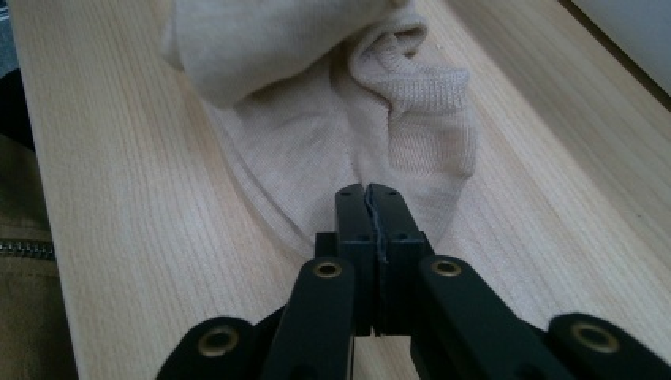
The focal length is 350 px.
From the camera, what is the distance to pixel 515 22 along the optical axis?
0.482 ft

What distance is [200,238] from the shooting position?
114 millimetres

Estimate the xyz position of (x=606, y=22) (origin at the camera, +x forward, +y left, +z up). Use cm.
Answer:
(13.5, -10.7, 6.6)

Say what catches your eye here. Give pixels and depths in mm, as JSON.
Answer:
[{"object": "sock", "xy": [333, 119], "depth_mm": 111}]

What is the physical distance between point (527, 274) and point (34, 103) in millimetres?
192

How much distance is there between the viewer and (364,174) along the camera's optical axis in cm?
10.4

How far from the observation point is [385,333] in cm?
6.7

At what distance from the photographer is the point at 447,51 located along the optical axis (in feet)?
0.465

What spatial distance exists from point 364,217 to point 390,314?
2.0cm

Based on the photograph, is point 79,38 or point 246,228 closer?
point 246,228

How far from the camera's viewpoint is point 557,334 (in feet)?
0.163

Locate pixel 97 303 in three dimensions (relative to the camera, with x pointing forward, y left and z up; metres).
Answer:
(0.107, 0.075, -0.036)

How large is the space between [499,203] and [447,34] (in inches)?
3.00

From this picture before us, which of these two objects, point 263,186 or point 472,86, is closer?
point 263,186

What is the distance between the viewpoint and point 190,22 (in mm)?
87

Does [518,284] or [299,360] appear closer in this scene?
[299,360]

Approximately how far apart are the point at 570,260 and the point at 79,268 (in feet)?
0.524

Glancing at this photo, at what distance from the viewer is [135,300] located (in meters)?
0.108
